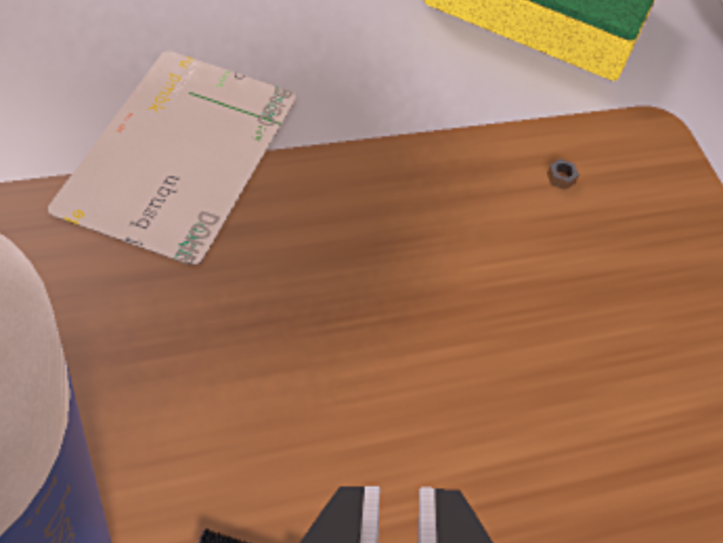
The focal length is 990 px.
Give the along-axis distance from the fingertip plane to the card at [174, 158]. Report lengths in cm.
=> 23.0 cm.
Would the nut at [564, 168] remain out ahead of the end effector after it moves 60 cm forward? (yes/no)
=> No.
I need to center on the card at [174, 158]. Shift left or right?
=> Left.
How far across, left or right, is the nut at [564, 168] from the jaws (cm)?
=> Right by 5.7 cm.
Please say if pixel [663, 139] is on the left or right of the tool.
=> Right.
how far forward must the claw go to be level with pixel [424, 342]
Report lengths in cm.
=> 18.6 cm.
